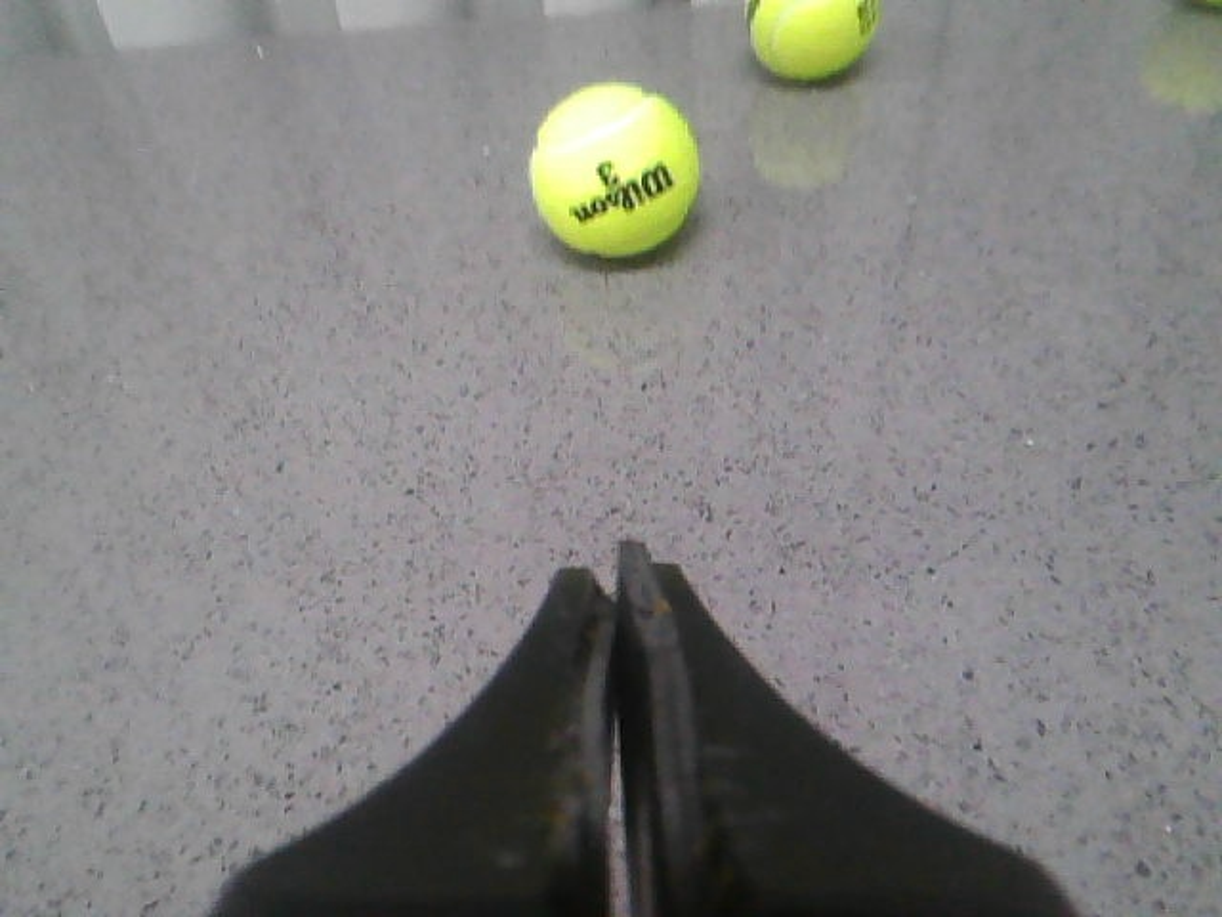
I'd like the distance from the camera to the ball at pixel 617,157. 363 millimetres
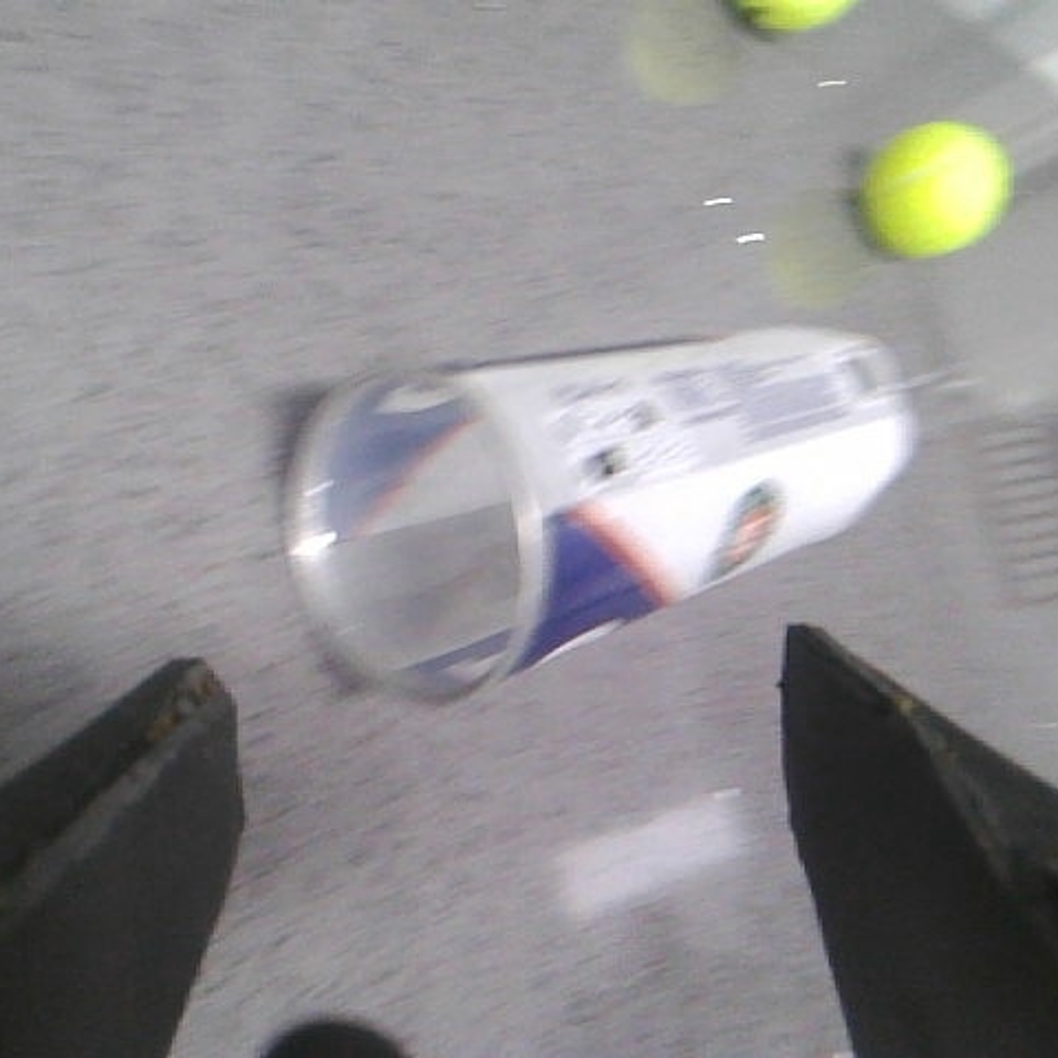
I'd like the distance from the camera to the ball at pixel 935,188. 539 millimetres
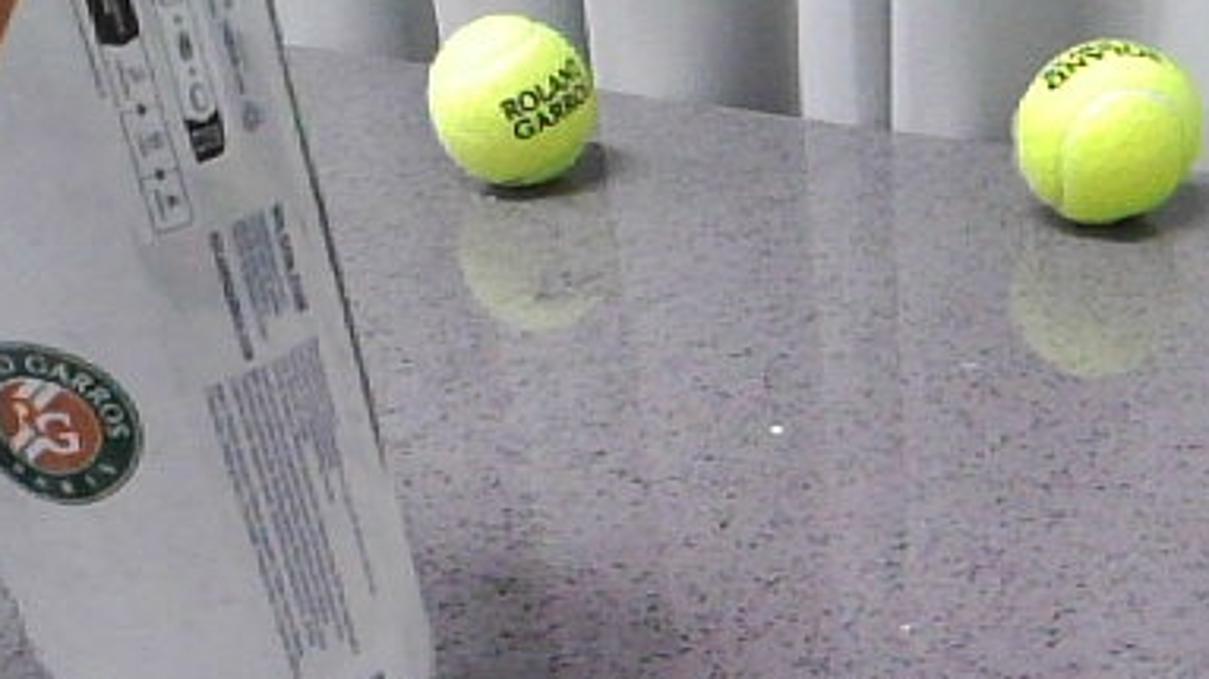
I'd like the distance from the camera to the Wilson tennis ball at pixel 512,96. 624 millimetres
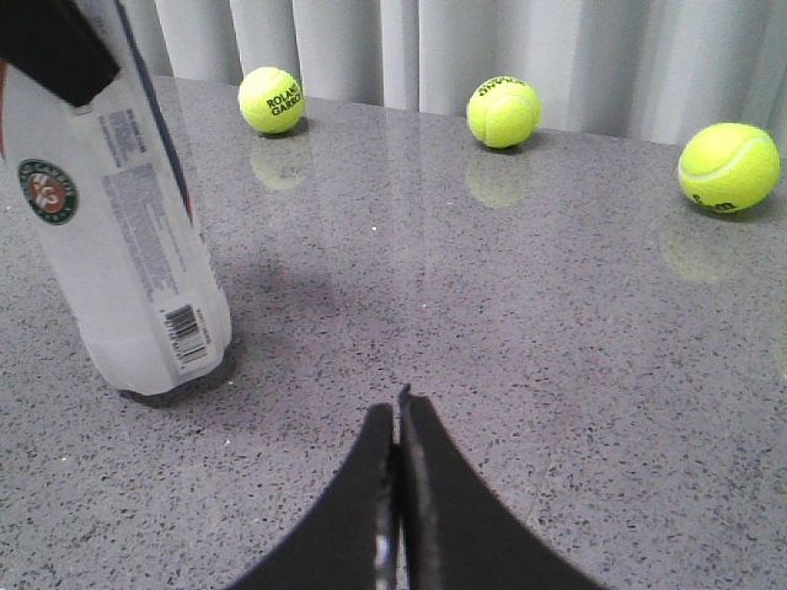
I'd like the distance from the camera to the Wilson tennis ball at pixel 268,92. 622 millimetres
